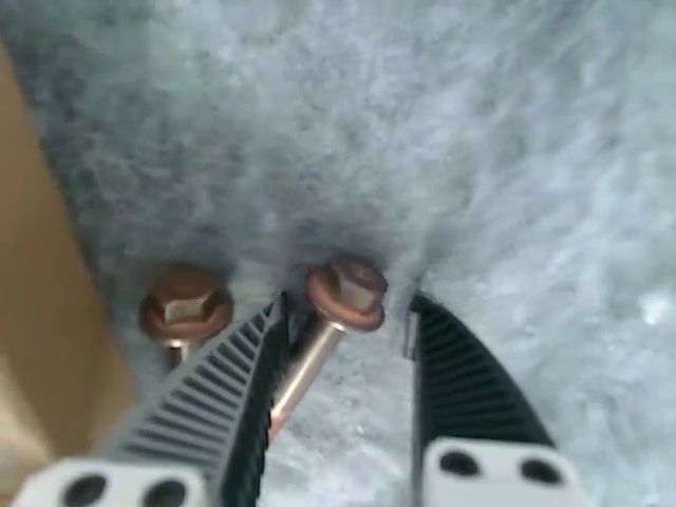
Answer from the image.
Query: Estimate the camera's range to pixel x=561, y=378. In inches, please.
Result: Looking through the camera, pixel x=561, y=378 is about 5.8 in away.
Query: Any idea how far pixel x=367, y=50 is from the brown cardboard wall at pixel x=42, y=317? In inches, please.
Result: The brown cardboard wall at pixel x=42, y=317 lies at a distance from pixel x=367, y=50 of about 3.3 in.
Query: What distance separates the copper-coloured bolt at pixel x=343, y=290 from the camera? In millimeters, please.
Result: In camera coordinates, the copper-coloured bolt at pixel x=343, y=290 has a depth of 109 mm.
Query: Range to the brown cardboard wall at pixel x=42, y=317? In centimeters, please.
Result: The brown cardboard wall at pixel x=42, y=317 has a depth from the camera of 9.5 cm.
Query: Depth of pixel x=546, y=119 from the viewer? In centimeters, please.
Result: Pixel x=546, y=119 is at a depth of 11.0 cm.
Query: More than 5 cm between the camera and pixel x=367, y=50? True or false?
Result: True
